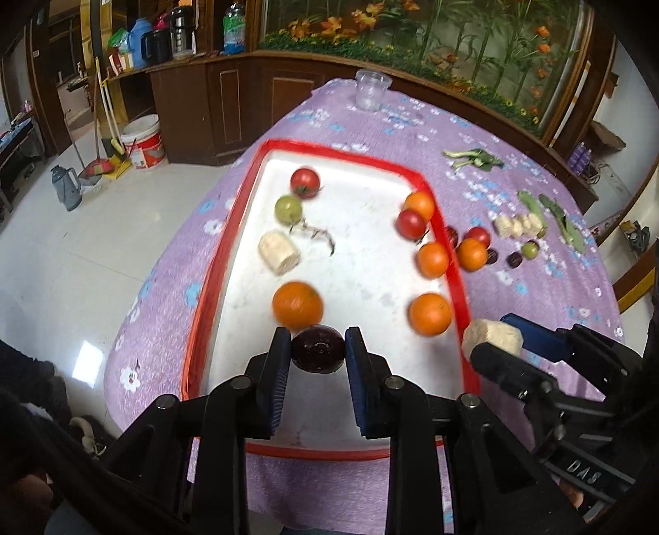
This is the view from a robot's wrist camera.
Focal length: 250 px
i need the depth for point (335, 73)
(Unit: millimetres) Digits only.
1016
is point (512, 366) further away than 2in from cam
yes
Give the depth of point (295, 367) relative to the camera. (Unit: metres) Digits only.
0.17
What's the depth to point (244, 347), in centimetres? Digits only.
17
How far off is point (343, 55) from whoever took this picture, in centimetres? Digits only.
95
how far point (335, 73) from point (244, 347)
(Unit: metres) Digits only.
1.37
